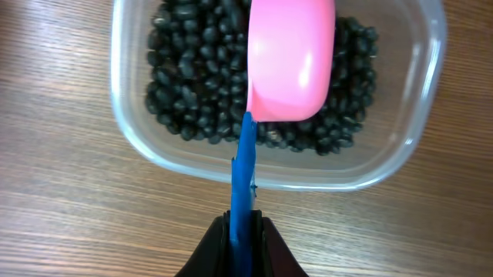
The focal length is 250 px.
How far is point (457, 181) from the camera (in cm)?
22.1
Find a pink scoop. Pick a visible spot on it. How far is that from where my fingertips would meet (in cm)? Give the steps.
Where the fingertips would meet: pixel (243, 229), depth ≈ 9.5 cm
Pink scoop: pixel (291, 23), depth ≈ 10.3 cm
Forward = object depth - fingertip depth = 10.3 - 9.5 = 0.8 cm
Right of the fingertips ≈ 2.0 cm
Down from the fingertips ≈ -8.2 cm
Straight-line distance = √(forward² + right² + down²) = √(0.8² + 2.0² + (-8.2)²) = 8.5 cm
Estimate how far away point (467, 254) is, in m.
0.238
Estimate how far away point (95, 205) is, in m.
0.208
